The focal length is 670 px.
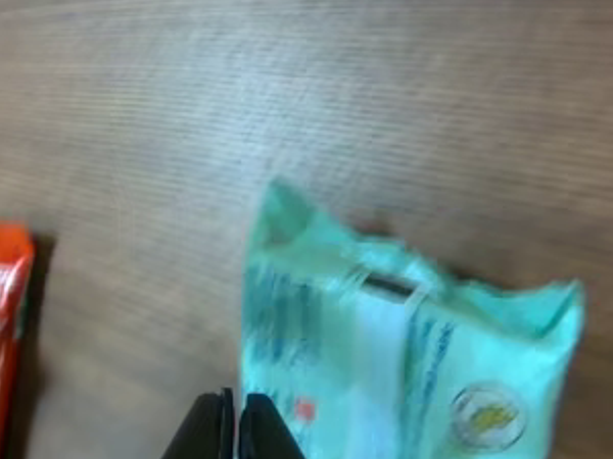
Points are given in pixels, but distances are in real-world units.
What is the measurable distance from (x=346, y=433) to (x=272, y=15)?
0.12 meters

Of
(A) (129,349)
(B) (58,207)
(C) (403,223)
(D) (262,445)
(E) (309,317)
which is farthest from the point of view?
(B) (58,207)

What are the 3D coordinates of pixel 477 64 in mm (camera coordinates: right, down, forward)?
(42, -41, 166)

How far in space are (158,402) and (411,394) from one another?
10.1 centimetres

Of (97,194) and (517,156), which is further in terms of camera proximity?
(97,194)

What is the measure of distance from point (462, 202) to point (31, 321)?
0.16 m

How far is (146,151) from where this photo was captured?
220 mm

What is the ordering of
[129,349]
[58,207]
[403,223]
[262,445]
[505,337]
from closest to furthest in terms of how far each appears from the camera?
[262,445]
[505,337]
[403,223]
[129,349]
[58,207]

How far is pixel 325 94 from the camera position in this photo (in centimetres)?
18.7

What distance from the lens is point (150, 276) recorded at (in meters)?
0.21

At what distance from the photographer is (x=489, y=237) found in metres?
0.16

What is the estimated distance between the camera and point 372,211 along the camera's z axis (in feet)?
0.58

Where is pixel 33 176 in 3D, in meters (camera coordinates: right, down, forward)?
(-0.107, -0.021, 0.249)

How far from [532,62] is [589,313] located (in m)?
0.06

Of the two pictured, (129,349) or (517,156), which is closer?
(517,156)

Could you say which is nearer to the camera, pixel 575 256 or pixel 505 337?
pixel 505 337

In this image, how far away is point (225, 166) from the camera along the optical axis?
20.2 centimetres

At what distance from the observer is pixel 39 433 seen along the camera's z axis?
9.12 inches

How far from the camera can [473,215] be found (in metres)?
0.16

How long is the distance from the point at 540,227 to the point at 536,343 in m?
0.04

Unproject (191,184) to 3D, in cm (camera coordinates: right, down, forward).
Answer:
(-3.7, -1.4, 20.8)

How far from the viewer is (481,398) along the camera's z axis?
0.13 metres

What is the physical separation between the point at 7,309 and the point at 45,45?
0.11 metres
